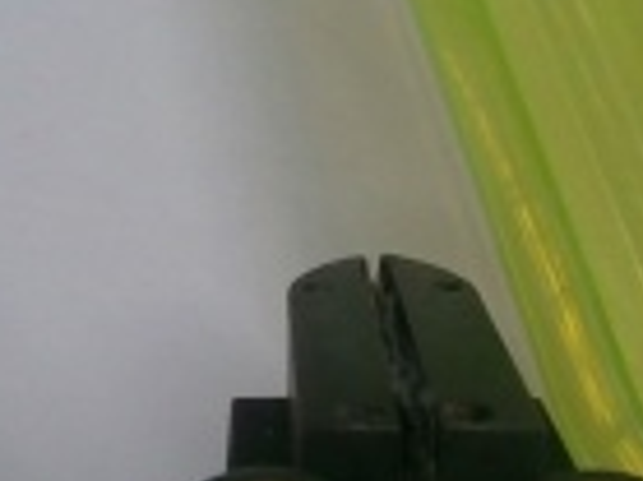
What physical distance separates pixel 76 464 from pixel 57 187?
0.045m

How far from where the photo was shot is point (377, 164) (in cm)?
16.0

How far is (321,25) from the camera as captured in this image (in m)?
0.171

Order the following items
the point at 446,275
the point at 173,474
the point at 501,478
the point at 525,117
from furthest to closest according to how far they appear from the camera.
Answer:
the point at 525,117 → the point at 173,474 → the point at 446,275 → the point at 501,478

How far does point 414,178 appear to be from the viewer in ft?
0.520

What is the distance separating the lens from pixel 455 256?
0.494ft

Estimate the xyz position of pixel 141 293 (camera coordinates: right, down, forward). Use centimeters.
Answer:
(-2.8, 0.8, 15.2)

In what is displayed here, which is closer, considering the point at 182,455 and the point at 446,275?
the point at 446,275

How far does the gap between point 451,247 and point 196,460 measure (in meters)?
0.049

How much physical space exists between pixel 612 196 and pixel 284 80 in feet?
0.183

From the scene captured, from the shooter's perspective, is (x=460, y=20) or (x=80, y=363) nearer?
(x=80, y=363)

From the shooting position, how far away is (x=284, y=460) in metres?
0.087

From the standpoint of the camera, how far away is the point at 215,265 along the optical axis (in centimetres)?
15.4

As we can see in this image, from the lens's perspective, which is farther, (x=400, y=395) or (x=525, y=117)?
(x=525, y=117)

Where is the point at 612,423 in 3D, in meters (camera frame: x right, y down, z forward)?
(0.040, 0.025, 0.139)

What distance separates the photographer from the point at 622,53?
16.8 cm

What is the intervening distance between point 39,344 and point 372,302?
67 millimetres

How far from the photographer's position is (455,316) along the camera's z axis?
0.096m

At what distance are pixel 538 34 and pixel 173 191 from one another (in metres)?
0.066

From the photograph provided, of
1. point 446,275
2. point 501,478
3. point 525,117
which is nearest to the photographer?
point 501,478

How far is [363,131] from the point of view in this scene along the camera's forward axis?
0.162 metres

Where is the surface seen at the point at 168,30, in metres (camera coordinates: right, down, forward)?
(-0.026, -0.036, 0.172)
